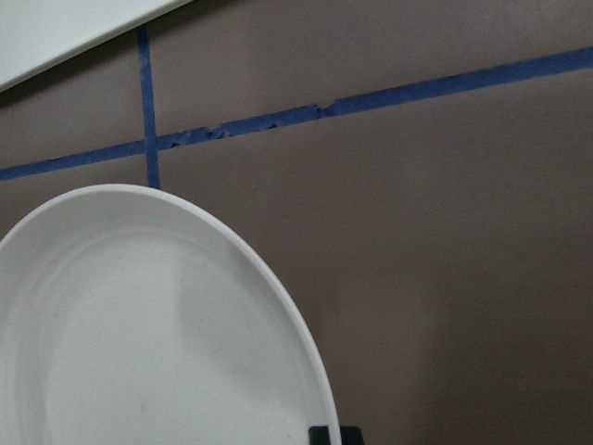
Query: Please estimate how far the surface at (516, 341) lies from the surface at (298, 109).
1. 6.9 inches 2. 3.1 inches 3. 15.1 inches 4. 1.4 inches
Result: 1
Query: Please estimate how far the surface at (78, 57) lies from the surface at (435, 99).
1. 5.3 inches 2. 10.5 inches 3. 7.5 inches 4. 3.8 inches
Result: 2
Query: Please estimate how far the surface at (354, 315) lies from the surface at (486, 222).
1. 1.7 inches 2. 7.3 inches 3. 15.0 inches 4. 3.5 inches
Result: 4
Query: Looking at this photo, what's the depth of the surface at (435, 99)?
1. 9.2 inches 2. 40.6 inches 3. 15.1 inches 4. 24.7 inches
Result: 1
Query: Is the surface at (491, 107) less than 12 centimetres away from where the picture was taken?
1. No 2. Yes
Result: 1
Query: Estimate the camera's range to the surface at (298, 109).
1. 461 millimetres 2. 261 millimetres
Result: 2
